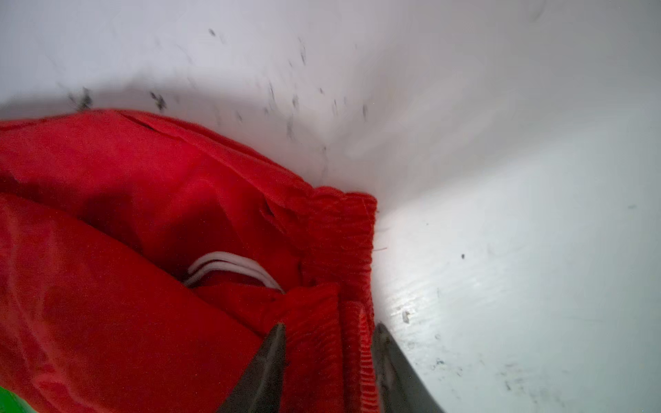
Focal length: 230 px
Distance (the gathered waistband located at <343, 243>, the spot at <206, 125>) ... 11.7 cm
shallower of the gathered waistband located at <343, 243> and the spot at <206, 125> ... the gathered waistband located at <343, 243>
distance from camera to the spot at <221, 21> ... 13.5 cm
